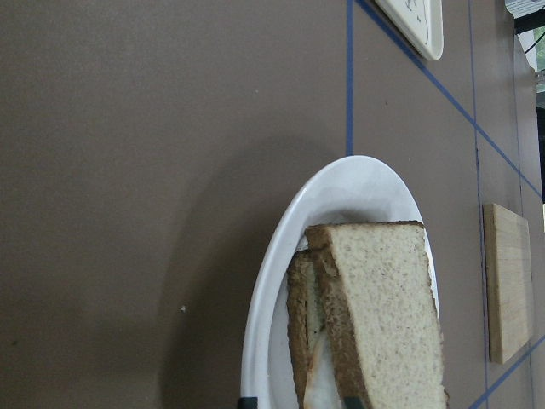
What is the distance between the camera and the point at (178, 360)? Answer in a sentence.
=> Relative to the camera, the point at (178, 360) sits at a depth of 0.172 m.
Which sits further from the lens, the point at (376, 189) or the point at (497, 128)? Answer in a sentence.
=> Depth comparison of the point at (497, 128) and the point at (376, 189): the farther is the point at (497, 128).
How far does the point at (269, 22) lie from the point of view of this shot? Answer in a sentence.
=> The camera depth at the point at (269, 22) is 0.238 m.
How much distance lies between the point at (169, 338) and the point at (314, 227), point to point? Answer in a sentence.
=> The real-world distance between the point at (169, 338) and the point at (314, 227) is approximately 0.087 m.
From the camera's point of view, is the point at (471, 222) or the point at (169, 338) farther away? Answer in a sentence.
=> Measured from the camera, the farther of the point at (169, 338) and the point at (471, 222) is the point at (471, 222).
